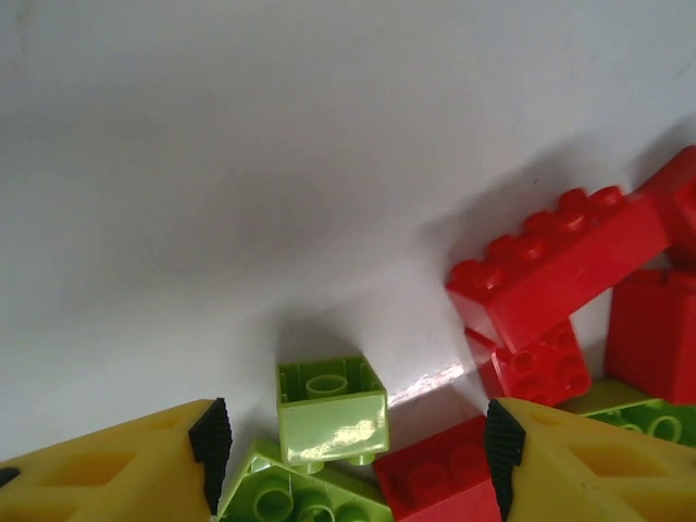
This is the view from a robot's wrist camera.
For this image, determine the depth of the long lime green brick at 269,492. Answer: Approximately 14.2 centimetres.
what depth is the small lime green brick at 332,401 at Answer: Roughly 12.1 centimetres.
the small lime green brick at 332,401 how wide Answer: Something like 3.1 centimetres.
